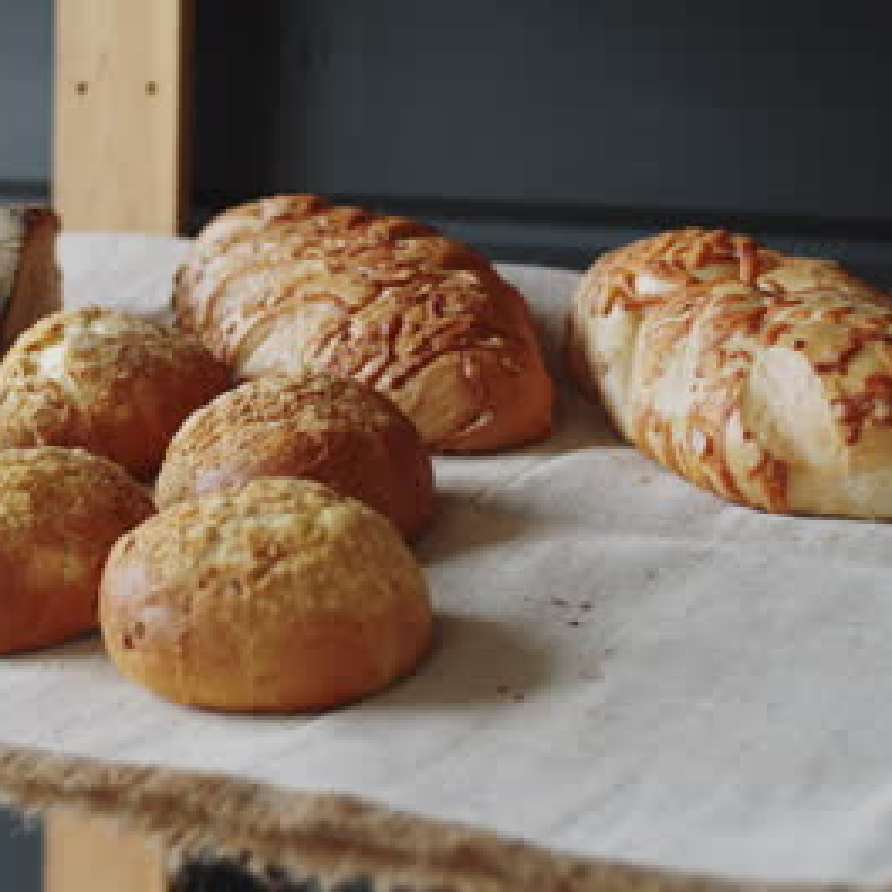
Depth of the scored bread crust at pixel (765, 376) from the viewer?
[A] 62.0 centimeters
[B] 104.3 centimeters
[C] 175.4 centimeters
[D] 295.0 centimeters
[B]
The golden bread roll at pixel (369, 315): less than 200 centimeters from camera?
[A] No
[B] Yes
[B]
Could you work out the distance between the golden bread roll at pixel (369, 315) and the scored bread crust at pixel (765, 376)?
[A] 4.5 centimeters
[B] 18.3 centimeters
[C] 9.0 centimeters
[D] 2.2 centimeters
[B]
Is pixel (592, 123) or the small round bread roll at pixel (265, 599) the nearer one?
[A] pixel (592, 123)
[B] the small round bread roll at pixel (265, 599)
[B]
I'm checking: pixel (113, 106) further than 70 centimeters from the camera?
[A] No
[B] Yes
[B]
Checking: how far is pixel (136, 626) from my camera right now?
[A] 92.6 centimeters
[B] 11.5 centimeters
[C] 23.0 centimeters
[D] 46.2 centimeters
[A]
